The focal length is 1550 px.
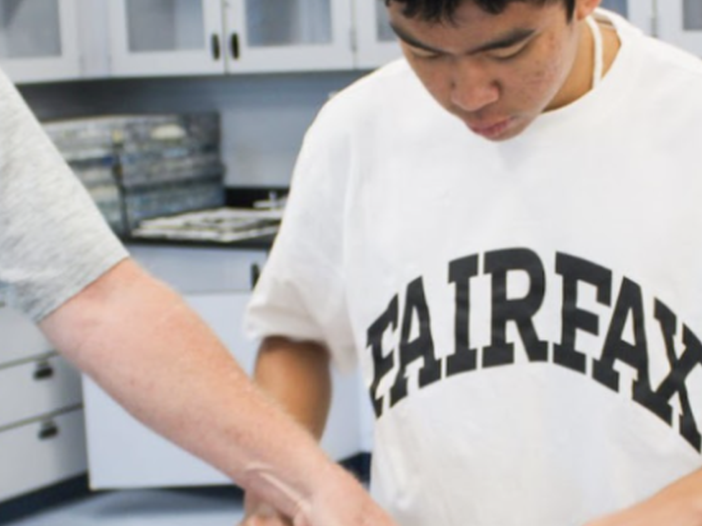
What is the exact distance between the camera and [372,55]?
4.44m

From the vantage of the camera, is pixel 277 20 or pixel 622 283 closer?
pixel 622 283

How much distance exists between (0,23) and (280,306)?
138 inches

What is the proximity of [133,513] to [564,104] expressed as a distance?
3459mm

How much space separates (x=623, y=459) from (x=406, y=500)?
20cm

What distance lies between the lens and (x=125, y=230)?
15.5 feet

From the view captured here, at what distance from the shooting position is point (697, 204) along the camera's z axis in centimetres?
124

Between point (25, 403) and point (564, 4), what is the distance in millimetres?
3515

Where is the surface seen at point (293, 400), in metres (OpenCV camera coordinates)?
(-0.05, 0.13, 1.46)

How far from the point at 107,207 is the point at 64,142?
251 millimetres

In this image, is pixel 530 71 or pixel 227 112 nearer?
pixel 530 71

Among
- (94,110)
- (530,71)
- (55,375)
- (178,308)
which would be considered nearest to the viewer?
(530,71)

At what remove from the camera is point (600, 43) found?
52.1 inches

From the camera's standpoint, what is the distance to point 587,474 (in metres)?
1.27

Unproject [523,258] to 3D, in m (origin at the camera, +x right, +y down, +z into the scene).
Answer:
(0.14, 0.00, 1.28)

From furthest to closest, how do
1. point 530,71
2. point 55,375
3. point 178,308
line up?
point 55,375
point 178,308
point 530,71

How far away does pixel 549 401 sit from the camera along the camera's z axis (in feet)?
4.18

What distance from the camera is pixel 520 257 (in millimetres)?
1277

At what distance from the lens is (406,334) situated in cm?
132

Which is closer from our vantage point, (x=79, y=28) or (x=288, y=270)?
(x=288, y=270)

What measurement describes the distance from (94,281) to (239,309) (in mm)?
3033

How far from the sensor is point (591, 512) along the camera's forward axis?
4.19 ft

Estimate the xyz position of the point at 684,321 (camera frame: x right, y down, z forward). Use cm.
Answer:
(27, 5, 125)
